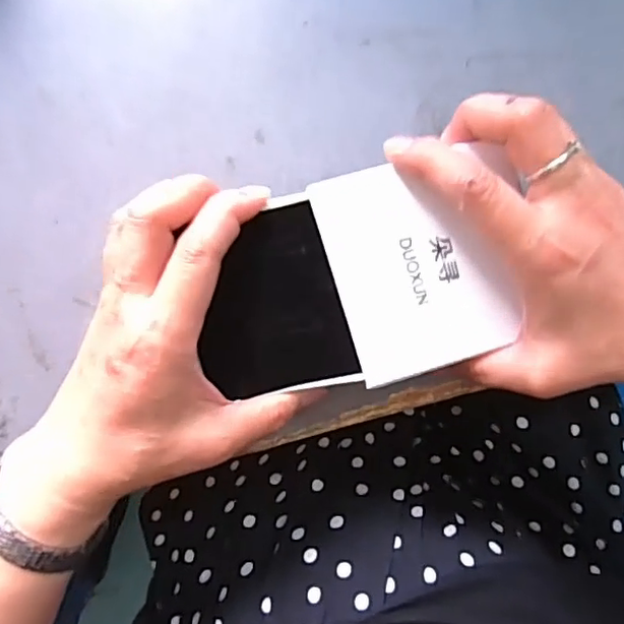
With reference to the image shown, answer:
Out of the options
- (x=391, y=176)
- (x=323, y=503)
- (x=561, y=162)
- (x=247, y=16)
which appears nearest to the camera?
(x=561, y=162)

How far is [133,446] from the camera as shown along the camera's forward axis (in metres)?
0.25

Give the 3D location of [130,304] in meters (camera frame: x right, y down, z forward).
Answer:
(-0.071, -0.003, 0.250)

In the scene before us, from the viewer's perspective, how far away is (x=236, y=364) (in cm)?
27.8

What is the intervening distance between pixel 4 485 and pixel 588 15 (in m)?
0.36

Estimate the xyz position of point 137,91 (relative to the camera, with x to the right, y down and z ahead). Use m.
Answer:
(-0.090, -0.117, 0.330)

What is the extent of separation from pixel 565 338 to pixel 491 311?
1.37 inches

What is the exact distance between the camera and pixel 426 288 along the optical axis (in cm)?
26.5

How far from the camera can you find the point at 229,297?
0.27 meters

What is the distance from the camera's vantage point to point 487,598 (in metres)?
0.32

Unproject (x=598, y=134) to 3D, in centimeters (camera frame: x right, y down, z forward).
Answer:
(15.0, -9.3, 30.5)

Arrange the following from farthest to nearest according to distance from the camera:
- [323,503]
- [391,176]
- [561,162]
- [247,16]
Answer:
1. [323,503]
2. [247,16]
3. [391,176]
4. [561,162]

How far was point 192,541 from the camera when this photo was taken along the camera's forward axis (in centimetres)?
40.1

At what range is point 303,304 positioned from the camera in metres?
0.27

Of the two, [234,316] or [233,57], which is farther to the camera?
[233,57]

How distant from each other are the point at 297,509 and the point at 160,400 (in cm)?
15.1

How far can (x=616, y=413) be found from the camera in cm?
40.5

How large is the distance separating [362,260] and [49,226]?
0.17 m

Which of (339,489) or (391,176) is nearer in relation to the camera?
(391,176)

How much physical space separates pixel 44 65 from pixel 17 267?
4.29 inches

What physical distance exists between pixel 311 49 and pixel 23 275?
0.626 ft

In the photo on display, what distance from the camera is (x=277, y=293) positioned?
27.2cm
